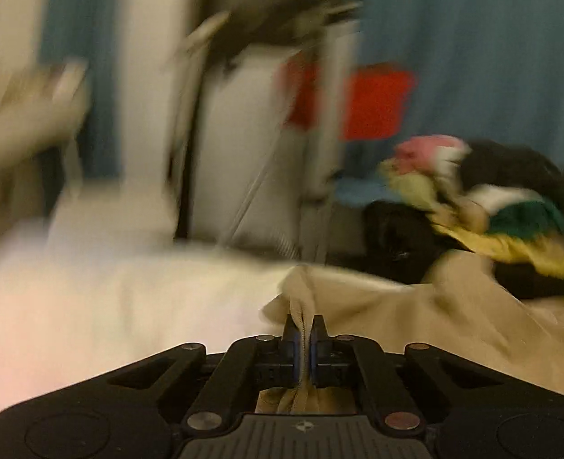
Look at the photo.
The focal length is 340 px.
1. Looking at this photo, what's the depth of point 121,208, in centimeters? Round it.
Around 88cm.
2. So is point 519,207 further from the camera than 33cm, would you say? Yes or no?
yes
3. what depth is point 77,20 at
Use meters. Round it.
Around 1.05m.
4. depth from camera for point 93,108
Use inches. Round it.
It's roughly 48in from the lens.
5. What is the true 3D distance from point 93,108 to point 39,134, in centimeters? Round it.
Looks like 30cm.
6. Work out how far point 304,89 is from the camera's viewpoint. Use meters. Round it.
Its depth is about 0.75m.
